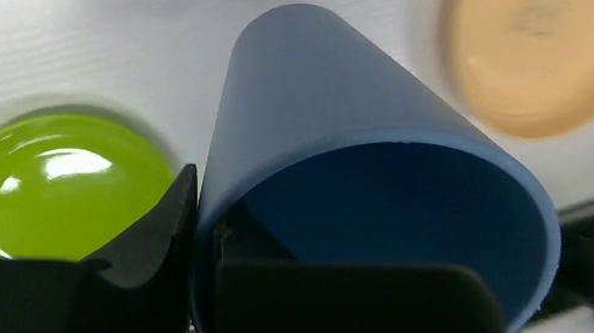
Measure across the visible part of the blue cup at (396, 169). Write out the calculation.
Physical size: about 6.9 cm
Endpoints: (204, 177), (520, 164)
Apparent size = sqrt((520 - 204)^2 + (177 - 164)^2) = 316 px
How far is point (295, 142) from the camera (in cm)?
9.8
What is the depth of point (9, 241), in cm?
30.7
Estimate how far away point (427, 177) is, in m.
0.155
